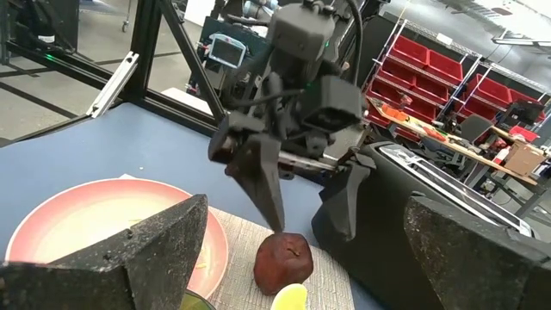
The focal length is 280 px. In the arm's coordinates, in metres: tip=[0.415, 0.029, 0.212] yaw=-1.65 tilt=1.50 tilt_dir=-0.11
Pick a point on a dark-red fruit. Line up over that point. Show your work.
Dark-red fruit: pixel (284, 261)
Spot straight below the gripper: below the image
Offset right in the image ≈ 0.056 m
Offset up in the image ≈ 0.128 m
Image right, in the arm's axes = (cos(yaw), sin(yaw)) = (cos(-1.65), sin(-1.65)) = (-0.079, -0.997)
Image up, in the arm's axes = (-sin(yaw), cos(yaw)) = (0.997, -0.079)
Move = offset right * image right + offset up * image up = 0.056 * (-0.079, -0.997) + 0.128 * (0.997, -0.079) = (0.123, -0.066) m
Target = tip + move = (0.415, 0.029) + (0.123, -0.066) = (0.538, -0.037) m
Distance to move = sqrt(0.123^2 + (-0.066)^2) = 0.140 m
Lined up before moving (within 0.02 m)? 0.140 >= 0.02, so no
